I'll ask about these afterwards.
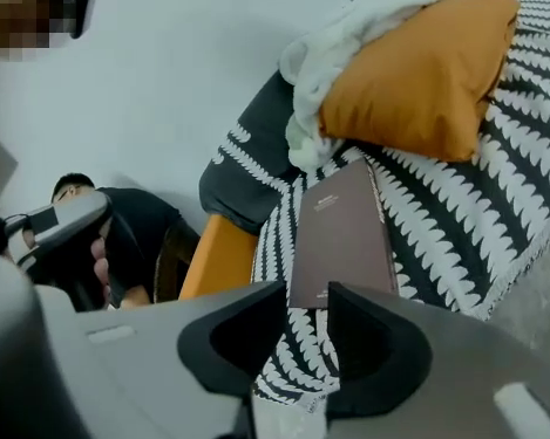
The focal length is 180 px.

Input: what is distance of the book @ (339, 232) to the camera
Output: 0.251 m or so.
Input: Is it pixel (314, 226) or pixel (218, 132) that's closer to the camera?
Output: Pixel (314, 226) is closest.
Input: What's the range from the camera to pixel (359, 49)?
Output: About 0.253 m from the camera.
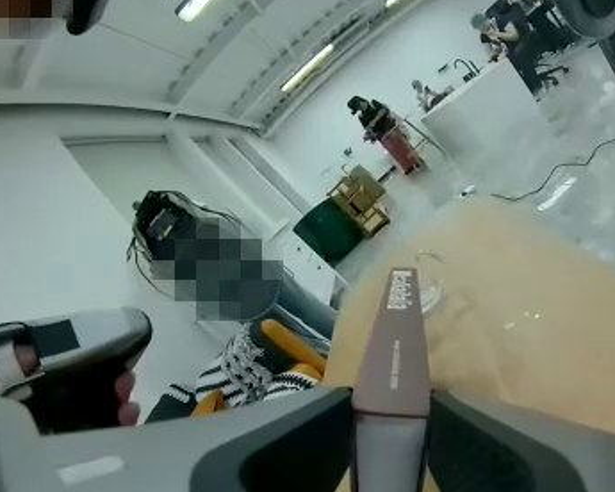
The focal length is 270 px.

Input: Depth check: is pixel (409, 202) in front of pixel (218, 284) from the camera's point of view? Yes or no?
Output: No
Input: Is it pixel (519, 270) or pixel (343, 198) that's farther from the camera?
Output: Pixel (343, 198) is the farther one.
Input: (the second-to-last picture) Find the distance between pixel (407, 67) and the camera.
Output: Looks like 0.134 m.
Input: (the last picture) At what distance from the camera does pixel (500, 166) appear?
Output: I'd estimate 1.481 m.
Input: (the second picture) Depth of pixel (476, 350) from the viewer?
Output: It's about 0.244 m away.
